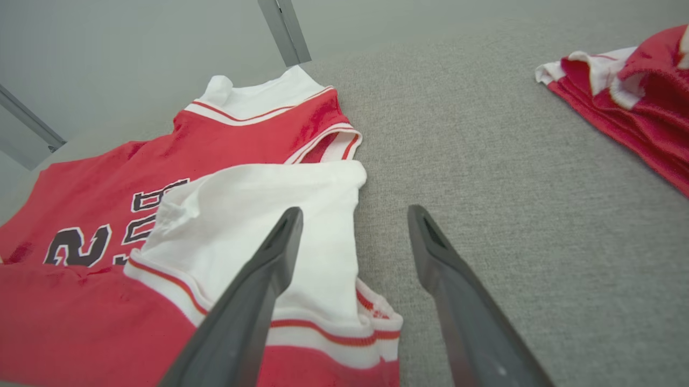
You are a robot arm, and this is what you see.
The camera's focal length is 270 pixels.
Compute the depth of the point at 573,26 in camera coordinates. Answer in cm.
The point at 573,26 sits about 25 cm away.
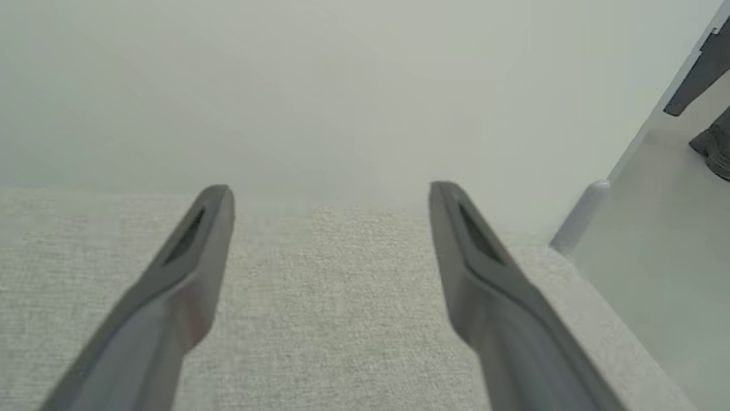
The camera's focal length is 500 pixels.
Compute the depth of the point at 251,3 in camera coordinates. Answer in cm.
The point at 251,3 sits about 50 cm away.
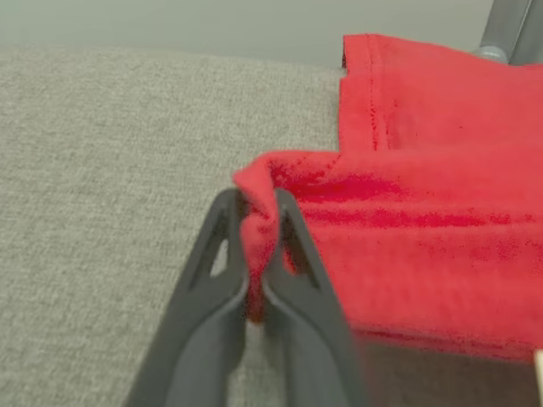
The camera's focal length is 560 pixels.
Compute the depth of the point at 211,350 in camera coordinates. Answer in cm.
The point at 211,350 sits about 7 cm away.
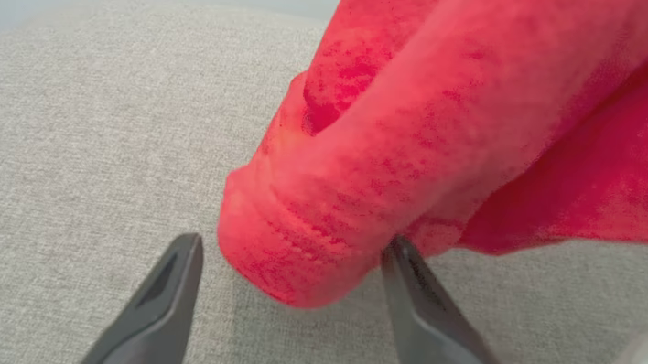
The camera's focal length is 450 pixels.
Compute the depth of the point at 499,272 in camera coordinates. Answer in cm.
The point at 499,272 sits about 20 cm away.
